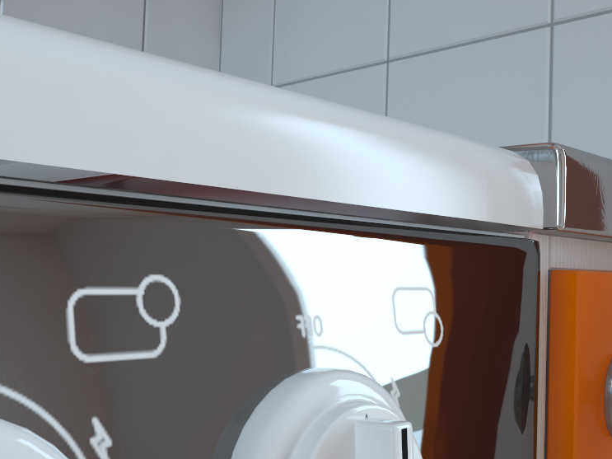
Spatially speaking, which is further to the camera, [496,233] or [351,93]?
[351,93]

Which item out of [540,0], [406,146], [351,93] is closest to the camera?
[406,146]

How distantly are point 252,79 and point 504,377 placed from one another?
77 cm

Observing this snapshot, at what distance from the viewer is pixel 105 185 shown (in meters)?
0.46

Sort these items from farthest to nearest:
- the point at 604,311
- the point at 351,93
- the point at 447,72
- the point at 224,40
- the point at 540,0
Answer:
the point at 224,40
the point at 351,93
the point at 447,72
the point at 540,0
the point at 604,311

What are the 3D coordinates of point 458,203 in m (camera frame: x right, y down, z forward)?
(0.05, -0.01, 0.23)

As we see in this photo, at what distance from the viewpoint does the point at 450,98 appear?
74cm

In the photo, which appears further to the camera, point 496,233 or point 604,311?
point 604,311

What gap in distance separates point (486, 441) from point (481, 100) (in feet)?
1.77

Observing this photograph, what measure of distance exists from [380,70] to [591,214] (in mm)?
543

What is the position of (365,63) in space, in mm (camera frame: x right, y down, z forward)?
(66, -186, 823)

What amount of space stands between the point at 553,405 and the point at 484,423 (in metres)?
0.08

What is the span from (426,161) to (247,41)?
797mm

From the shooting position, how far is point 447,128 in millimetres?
741

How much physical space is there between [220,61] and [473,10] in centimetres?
40

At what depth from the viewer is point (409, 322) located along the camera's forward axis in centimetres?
20

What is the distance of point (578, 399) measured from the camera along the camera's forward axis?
0.28 meters

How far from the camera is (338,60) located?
0.85 m

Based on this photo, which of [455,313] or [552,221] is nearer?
[455,313]

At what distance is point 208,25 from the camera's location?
3.29 ft

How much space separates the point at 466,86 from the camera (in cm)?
73

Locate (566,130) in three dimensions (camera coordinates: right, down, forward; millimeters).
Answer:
(229, -87, 654)

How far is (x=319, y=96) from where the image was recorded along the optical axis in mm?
871
